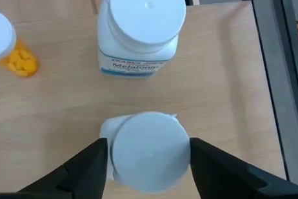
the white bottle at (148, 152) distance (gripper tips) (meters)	0.01
